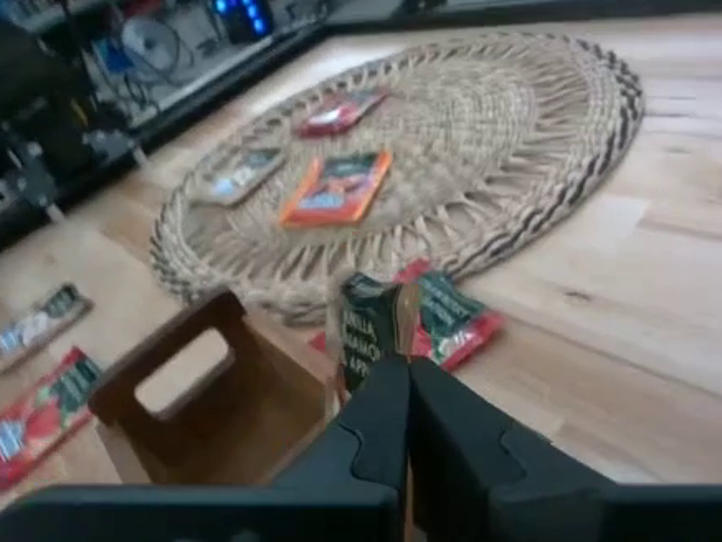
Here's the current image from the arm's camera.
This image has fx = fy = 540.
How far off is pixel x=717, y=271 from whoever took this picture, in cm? Its depth is about 22.1 cm.
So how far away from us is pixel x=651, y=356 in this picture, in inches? About 8.0 in from the camera.
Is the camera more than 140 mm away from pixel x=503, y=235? yep
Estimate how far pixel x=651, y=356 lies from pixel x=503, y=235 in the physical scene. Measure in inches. approx 3.9 in
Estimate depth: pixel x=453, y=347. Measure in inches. Around 9.2 in.
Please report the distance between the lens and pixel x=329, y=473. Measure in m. The camera is 0.061 m from pixel x=329, y=473.
